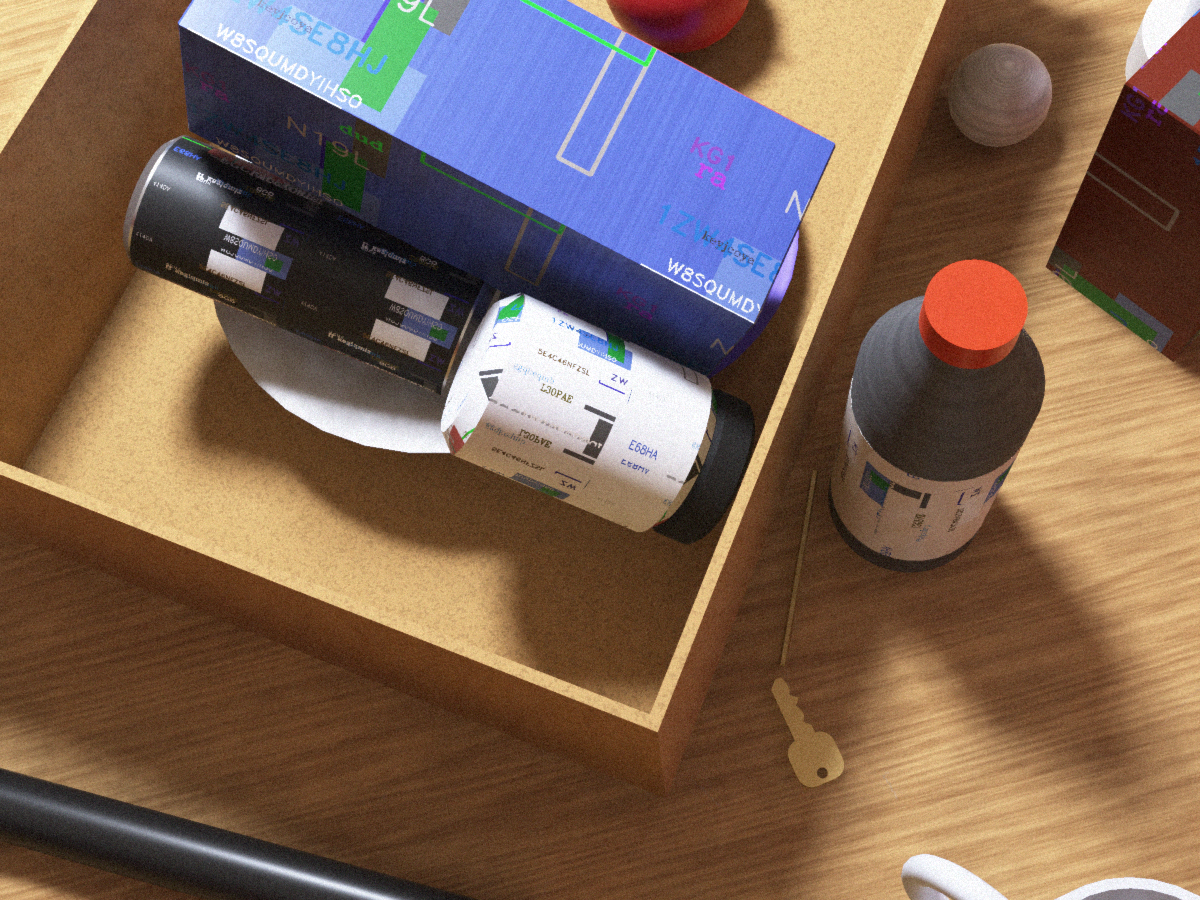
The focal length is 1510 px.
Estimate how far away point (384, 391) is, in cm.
58.8
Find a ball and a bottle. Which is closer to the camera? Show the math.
Ball: pixel (1000, 94), depth ≈ 62.1 cm
Bottle: pixel (935, 418), depth ≈ 47.1 cm
Depths: 47.1 < 62.1
Answer: bottle
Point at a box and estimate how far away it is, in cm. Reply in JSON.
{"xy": [519, 152], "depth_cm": 49.1}
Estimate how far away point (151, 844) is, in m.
0.54
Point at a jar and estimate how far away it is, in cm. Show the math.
Pixel: (597, 421)
Edge pixels: (567, 501), (634, 344)
Size in the image = √((634 - 567)² + (501 - 344)²) = 171 px
Physical size ≈ 5.9 cm
Distance = focal length × physical size / size in the image = 1510 × 5.9 / 171 = 52.1 cm
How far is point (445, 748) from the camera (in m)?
0.57
